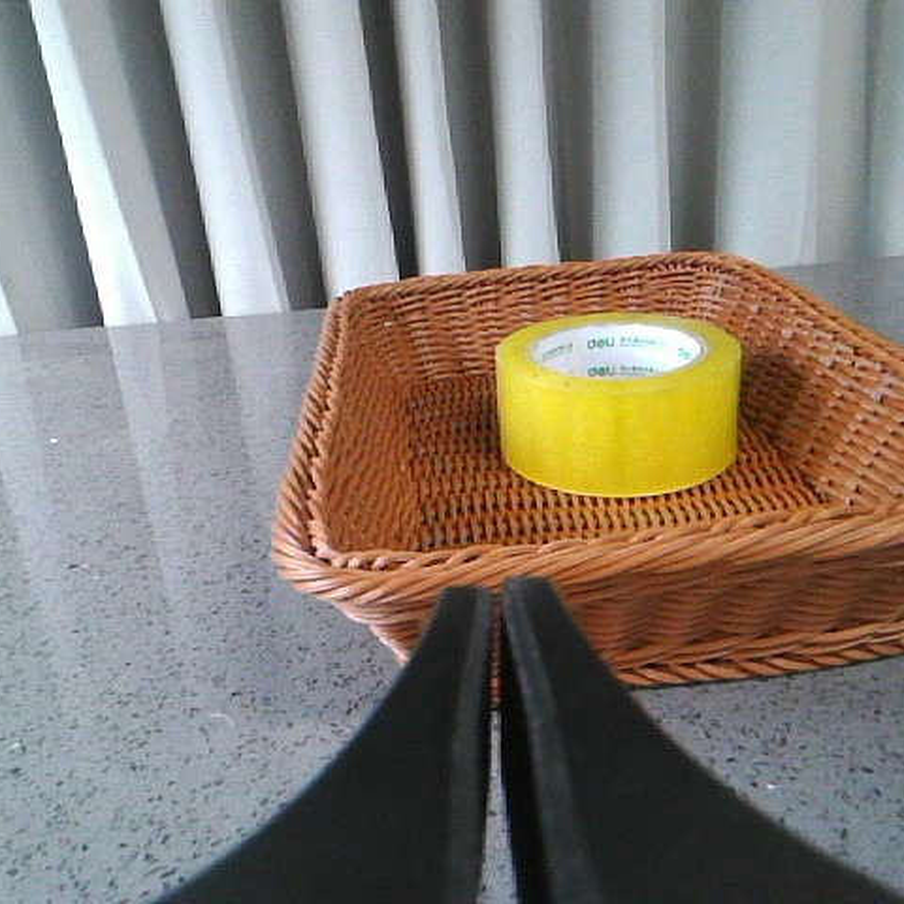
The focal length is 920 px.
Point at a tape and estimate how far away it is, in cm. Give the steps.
Position in the image: (616, 402)
Opposite edges: (498, 405), (739, 405)
Span in the image = 739 - 498 = 241 px
Physical span ≈ 10.5 cm
Depth = focal length · physical span / span in the image = 920 · 10.5 / 241 = 40.1 cm
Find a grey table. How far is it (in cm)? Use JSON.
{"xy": [98, 622], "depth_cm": 34.7}
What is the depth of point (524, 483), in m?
0.407
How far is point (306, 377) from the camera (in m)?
0.593
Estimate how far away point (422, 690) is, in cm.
8.5
